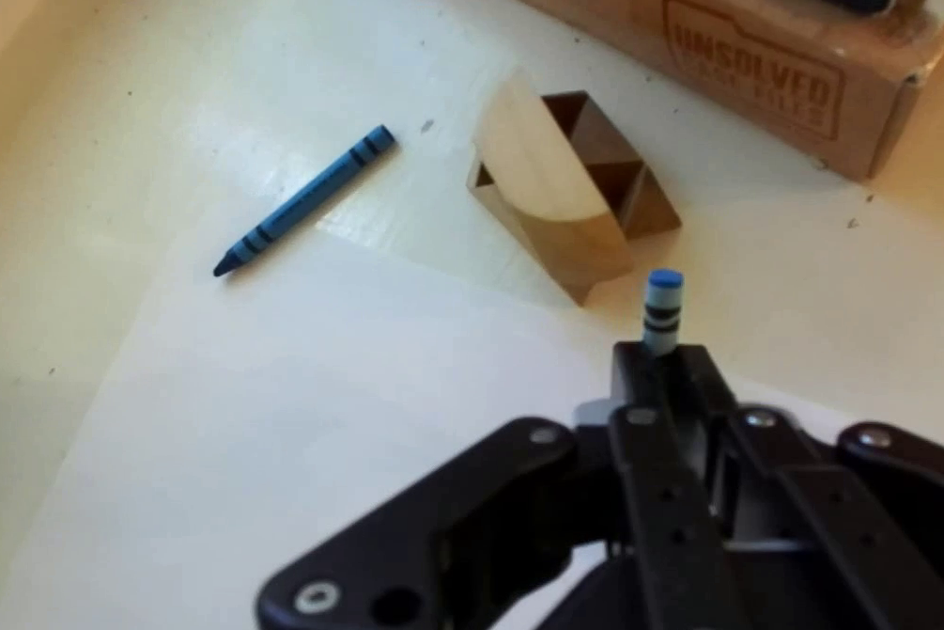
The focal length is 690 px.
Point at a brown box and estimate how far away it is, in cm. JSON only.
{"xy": [817, 68], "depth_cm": 17.5}
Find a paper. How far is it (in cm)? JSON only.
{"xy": [313, 376], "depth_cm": 24.4}
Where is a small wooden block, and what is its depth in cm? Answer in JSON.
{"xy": [563, 181], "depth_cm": 18.8}
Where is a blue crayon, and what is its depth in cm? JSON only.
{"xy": [375, 143], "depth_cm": 25.4}
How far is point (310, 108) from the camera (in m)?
0.276
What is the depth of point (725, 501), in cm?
12.8
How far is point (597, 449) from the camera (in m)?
0.126
